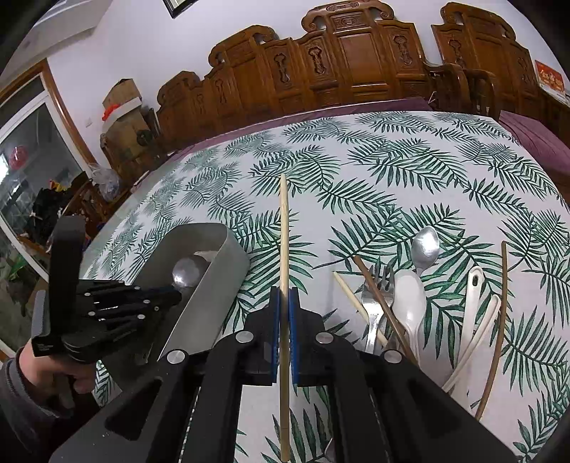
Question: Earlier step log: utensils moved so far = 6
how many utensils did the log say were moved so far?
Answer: 6 utensils

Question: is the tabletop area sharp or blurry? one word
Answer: Sharp

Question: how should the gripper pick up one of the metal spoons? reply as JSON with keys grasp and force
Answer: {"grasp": "pinch across the handle", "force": "light to moderate"}

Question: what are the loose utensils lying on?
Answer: They're lying on the cloth with the green leaf print.

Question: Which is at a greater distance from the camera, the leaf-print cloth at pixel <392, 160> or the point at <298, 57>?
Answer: The point at <298, 57>

